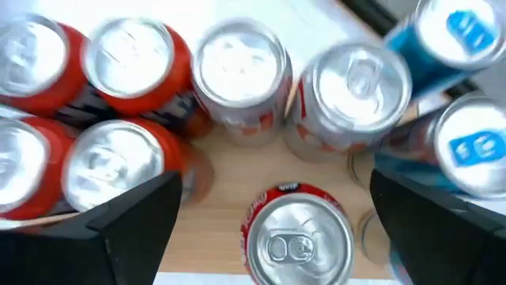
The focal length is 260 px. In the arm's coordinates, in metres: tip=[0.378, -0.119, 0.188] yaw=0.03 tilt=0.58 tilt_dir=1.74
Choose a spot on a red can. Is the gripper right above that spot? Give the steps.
Red can: at (294, 236)
Where the gripper would land: (276, 188)
Offset right in the picture ~ 0.009 m
Offset up in the picture ~ -0.025 m
Picture right, in the arm's axes = (cos(yaw), sin(yaw)) = (cos(0.03), sin(0.03)) = (1.000, 0.030)
Picture up, in the arm's axes = (-sin(yaw), cos(yaw)) = (-0.030, 1.000)
Move = offset right * picture right + offset up * picture up = 0.009 * (1.000, 0.030) + (-0.025) * (-0.030, 1.000) = (0.010, -0.025) m
New position = tip + move = (0.378, -0.119) + (0.010, -0.025) = (0.388, -0.144) m
Length of the move = sqrt(0.010**2 + (-0.025)**2) = 0.027 m
Lined up (within 0.02 m)? 0.027 >= 0.02, so no
